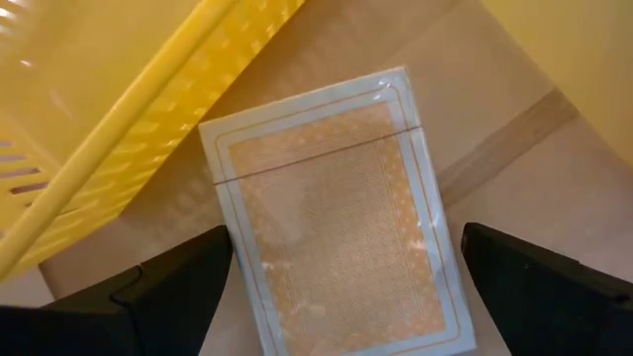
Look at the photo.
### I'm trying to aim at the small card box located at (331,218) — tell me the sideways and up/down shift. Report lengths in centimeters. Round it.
left: 1, up: 1

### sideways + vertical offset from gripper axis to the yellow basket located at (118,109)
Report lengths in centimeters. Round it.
left: 5, up: 5

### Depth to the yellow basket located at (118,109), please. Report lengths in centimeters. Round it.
6

